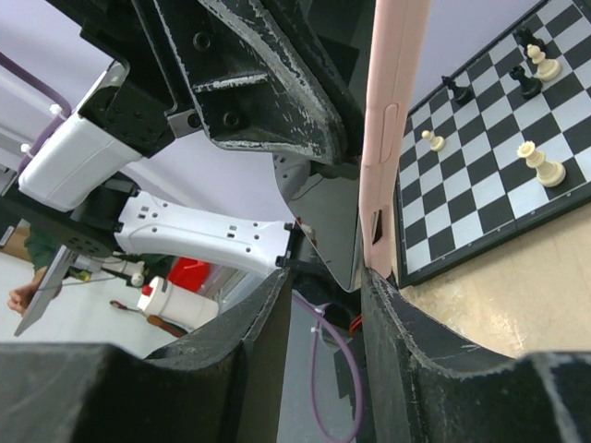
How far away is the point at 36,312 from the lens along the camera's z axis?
114.7 centimetres

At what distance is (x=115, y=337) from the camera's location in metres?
2.810

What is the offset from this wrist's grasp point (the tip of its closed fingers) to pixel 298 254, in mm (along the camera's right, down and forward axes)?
(-5, 10, 320)

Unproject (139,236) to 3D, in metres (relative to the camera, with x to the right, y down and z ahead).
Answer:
(-0.174, 0.017, 0.464)

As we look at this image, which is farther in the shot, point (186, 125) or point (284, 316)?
point (186, 125)

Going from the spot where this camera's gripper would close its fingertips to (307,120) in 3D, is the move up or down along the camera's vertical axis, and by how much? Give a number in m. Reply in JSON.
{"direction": "up", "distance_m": 0.055}

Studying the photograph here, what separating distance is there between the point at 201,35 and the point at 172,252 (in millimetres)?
372

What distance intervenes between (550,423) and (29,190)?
0.474 metres

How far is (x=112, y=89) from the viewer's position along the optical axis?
272 millimetres

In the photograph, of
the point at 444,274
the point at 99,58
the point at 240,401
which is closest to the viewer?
the point at 240,401

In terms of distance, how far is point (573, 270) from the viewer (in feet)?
1.103

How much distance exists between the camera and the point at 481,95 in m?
0.513

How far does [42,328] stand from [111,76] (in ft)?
9.172

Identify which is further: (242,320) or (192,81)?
(192,81)

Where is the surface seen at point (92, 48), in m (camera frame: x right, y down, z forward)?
(-0.329, -0.282, 0.679)

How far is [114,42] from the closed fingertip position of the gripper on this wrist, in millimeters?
202

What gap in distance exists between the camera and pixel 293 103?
11.1 centimetres

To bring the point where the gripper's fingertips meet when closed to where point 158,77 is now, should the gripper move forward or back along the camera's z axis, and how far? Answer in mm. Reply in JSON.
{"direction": "forward", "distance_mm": 111}

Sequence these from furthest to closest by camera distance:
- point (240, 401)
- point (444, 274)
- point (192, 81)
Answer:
point (444, 274), point (192, 81), point (240, 401)

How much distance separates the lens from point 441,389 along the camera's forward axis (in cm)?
4.3

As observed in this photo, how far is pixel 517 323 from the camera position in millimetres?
358

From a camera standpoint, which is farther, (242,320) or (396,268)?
(396,268)

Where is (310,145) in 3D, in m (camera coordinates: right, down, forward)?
(0.004, -0.021, 0.112)

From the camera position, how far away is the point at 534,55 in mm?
414

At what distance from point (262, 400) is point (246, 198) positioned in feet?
2.393

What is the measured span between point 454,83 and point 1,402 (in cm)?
58.5

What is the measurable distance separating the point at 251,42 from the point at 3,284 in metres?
3.072
